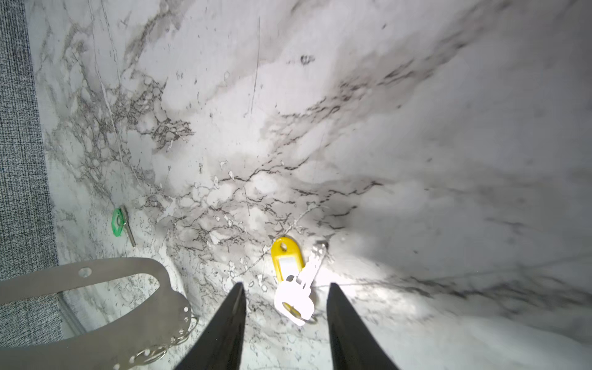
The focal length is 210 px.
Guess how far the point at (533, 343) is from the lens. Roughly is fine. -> 80 millimeters.
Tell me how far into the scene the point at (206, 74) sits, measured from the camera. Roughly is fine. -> 161 millimeters.
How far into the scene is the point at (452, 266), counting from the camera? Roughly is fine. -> 91 millimeters.
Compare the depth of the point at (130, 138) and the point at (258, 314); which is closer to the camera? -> The point at (258, 314).
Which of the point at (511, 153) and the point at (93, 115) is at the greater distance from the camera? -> The point at (93, 115).
